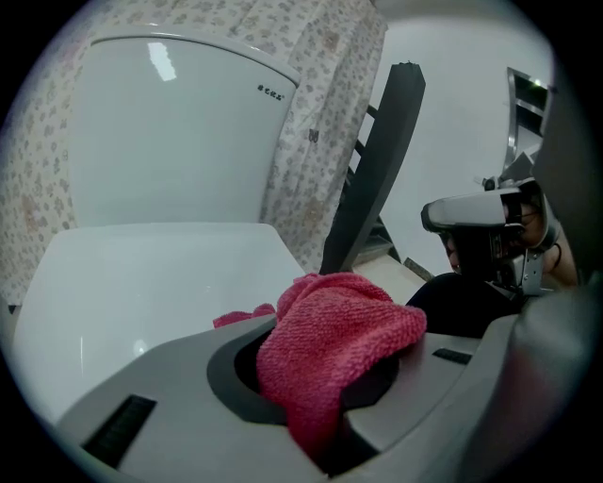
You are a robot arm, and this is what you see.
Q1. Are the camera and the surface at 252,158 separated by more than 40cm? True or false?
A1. false

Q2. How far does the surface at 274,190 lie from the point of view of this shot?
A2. Estimated at 49.1cm.

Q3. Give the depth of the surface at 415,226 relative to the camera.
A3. Looks like 151.1cm.

